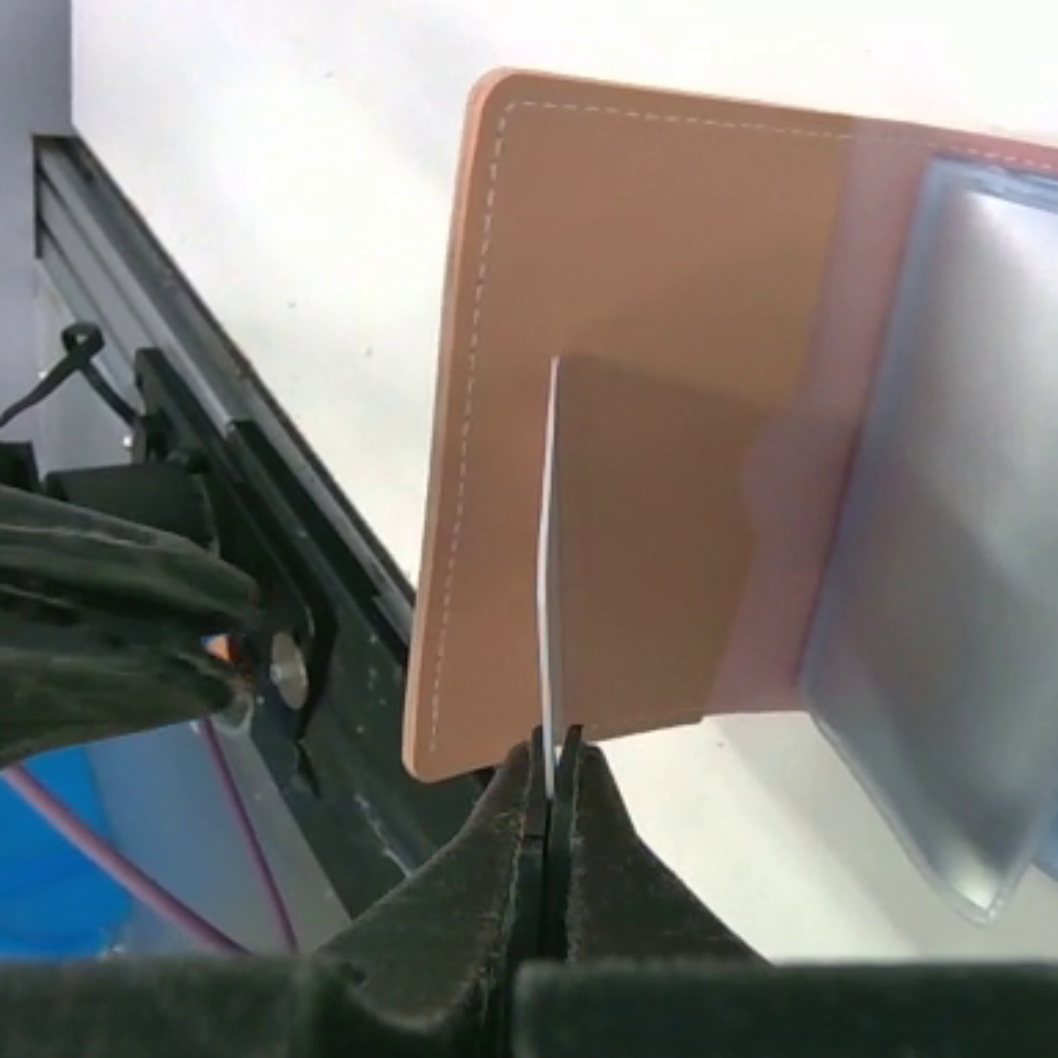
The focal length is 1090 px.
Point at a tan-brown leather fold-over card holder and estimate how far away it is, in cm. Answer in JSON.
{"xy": [998, 455], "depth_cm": 15.3}
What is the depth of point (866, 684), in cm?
18.1
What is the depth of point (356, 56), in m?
0.306
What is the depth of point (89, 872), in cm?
73.3
